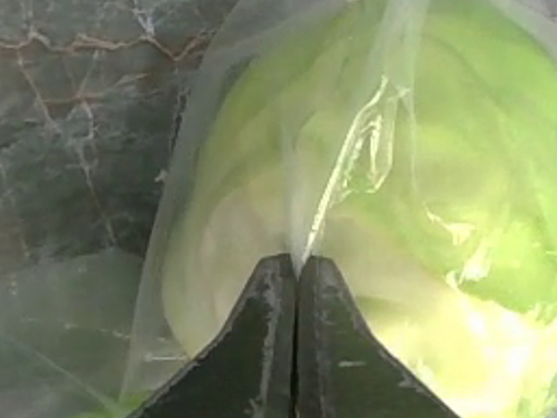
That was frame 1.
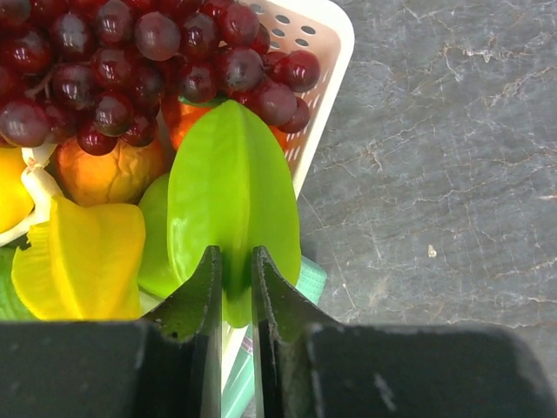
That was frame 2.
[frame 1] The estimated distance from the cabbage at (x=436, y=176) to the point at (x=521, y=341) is 3.1 centimeters.
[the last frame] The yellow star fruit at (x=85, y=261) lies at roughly 14.5 centimeters from the camera.
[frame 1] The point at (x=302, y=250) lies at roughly 14.7 centimeters from the camera.
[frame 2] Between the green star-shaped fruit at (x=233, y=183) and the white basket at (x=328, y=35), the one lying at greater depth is the white basket.
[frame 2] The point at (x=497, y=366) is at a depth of 3.4 centimeters.
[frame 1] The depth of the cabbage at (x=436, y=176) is 15.1 centimeters.
